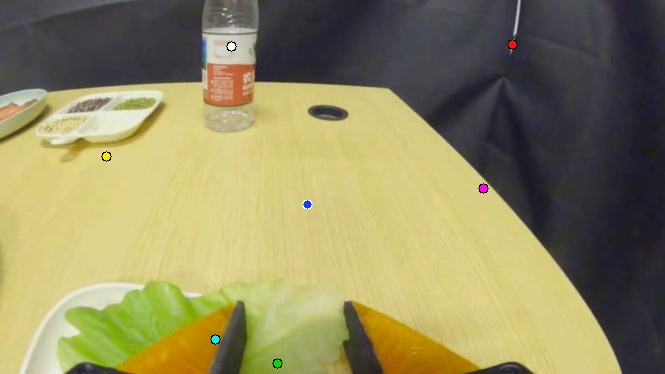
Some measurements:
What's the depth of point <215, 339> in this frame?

10.8 centimetres

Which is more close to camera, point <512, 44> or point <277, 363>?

point <277, 363>

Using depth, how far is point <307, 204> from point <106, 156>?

23.8 centimetres

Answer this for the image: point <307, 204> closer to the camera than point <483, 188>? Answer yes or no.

yes

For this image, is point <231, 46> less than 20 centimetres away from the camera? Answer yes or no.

no

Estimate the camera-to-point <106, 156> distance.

28.8 centimetres

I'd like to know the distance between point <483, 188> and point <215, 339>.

30.4 centimetres

